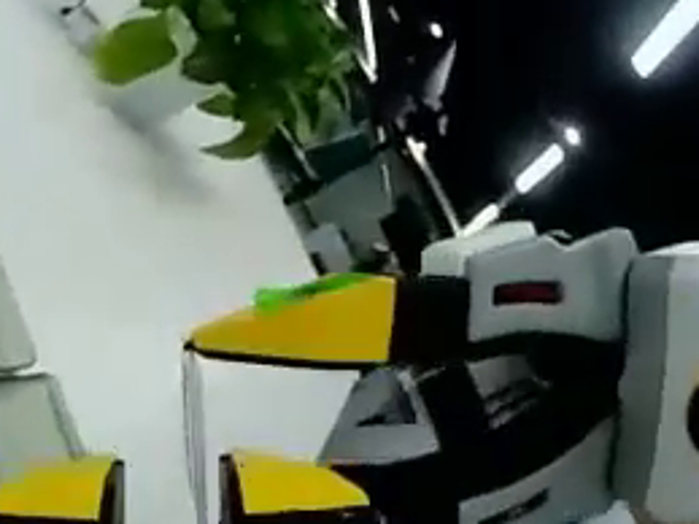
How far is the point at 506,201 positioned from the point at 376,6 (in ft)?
7.33

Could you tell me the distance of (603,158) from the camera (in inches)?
157.54

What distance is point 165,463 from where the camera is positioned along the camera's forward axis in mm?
363

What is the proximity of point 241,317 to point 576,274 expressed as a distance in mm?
96

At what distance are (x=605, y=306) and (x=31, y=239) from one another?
31.7 cm

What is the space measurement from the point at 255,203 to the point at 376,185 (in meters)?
4.21

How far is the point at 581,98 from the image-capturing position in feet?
12.72

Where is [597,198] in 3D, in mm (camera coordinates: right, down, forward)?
(2040, -439, 4275)

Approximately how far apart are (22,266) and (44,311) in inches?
1.21

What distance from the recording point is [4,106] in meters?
0.34

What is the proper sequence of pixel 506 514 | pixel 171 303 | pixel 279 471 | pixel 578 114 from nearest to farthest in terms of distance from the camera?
pixel 279 471
pixel 506 514
pixel 171 303
pixel 578 114

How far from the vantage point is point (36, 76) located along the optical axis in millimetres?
417

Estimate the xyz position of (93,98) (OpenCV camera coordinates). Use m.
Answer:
(-0.266, -0.174, 0.539)

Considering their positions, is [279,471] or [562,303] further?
[562,303]

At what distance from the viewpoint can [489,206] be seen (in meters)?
5.53

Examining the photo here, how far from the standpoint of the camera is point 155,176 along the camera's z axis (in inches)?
24.86

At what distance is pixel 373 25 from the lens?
17.237ft

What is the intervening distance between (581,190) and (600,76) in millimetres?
1065

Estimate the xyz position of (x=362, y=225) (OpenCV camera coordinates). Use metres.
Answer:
(0.130, -0.338, 5.390)

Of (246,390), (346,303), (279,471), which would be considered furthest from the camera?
(246,390)

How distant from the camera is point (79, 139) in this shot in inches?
17.93

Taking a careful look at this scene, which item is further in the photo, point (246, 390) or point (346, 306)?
point (246, 390)
